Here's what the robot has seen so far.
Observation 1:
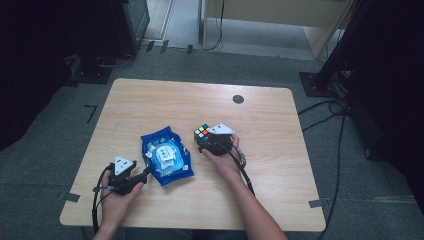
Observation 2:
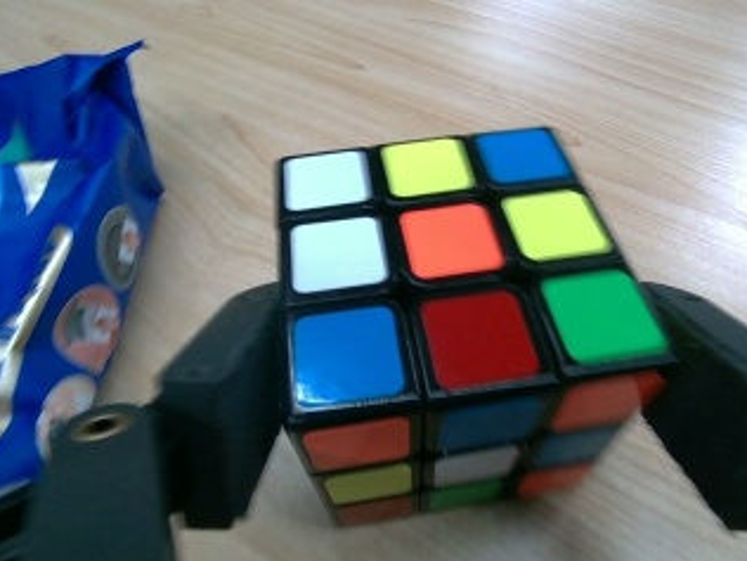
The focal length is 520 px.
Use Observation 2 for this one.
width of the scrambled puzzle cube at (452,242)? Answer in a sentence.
That'd be about 0.05 metres.
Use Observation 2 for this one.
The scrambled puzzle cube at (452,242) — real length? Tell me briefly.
around 0.08 metres
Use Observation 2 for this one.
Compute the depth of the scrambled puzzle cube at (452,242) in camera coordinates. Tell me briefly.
About 0.08 metres.
